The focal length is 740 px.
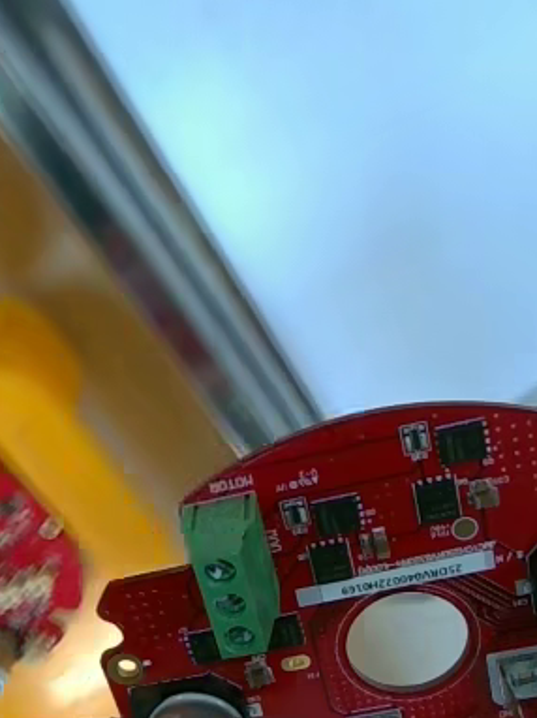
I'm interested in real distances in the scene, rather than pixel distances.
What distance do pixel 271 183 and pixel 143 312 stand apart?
0.055 m

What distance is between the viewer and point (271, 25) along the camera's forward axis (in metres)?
0.194

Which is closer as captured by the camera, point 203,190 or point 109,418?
point 203,190

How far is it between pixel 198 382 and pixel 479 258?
98mm

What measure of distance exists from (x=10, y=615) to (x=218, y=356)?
0.386 feet

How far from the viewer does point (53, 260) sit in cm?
20.5

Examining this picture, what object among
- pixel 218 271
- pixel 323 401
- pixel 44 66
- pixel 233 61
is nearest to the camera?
pixel 44 66

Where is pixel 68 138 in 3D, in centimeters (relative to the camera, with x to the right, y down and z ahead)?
(-4.7, -5.1, 17.0)

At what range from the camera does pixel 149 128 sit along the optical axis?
196mm

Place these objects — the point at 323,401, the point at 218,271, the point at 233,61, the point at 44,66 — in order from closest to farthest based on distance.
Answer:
the point at 44,66 → the point at 233,61 → the point at 218,271 → the point at 323,401

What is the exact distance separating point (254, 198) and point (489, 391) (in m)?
0.105

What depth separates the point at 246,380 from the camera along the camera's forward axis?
0.209 m

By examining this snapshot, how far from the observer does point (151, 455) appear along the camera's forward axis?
23.5cm

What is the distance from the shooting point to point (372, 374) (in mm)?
240

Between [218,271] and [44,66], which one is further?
[218,271]

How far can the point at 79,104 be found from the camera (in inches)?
7.17

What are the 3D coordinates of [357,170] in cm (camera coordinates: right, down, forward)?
(2.5, -5.3, 21.4)

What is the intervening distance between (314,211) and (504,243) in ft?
0.201

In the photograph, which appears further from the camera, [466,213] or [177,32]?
[466,213]

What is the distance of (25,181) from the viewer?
195 mm

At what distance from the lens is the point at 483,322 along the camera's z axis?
242 mm

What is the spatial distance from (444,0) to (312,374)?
4.29 inches

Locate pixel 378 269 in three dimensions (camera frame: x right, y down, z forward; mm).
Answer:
(32, -26, 227)
